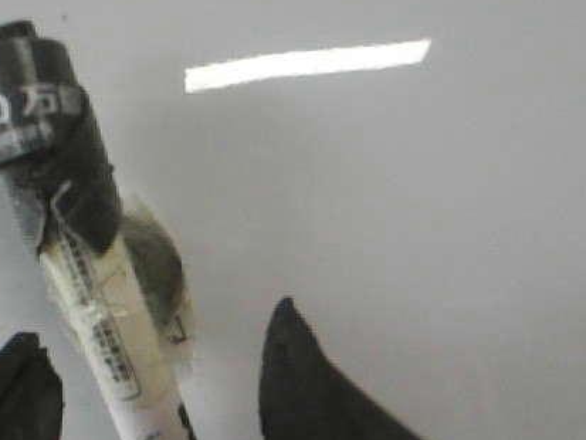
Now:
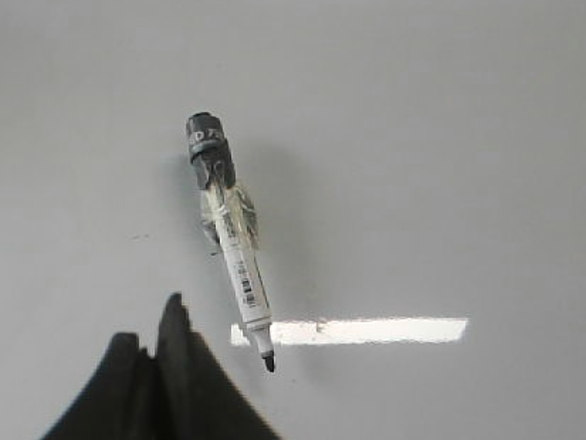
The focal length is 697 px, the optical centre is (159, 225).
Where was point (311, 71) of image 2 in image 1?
out of view
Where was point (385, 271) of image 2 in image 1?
[487, 372]
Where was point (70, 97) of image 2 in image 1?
out of view
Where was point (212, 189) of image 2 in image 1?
[57, 257]
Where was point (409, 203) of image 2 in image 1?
[555, 205]
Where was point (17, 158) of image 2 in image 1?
out of view
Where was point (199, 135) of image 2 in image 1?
out of view
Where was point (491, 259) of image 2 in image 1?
out of view
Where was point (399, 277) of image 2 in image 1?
[518, 383]
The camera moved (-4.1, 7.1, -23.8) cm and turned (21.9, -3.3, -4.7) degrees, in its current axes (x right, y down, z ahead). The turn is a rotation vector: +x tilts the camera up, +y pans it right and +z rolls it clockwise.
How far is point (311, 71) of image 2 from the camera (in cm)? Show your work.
Same point in image 1: out of view, so can't triangulate
Depth by eye ≈ 39.7 cm
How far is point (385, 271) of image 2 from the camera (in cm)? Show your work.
Same point in image 1: (487, 372)
Lens distortion: small
With the camera's turn undone = (487, 372) rotated by (-21.9, 3.3, 4.7) degrees = (578, 740)
Disparity in y = 740 - 271 = 469 px
Pixels from centre = 740 - 225 = 515 px
Depth = (focal length · move down - pixels from centre · move ahead) / disparity = (697 · 7.1 - 515 · (-23.8)) / 469 = (4948.7 - (-12257)) / 469 = 17205.7 / 469 = 36.7 cm
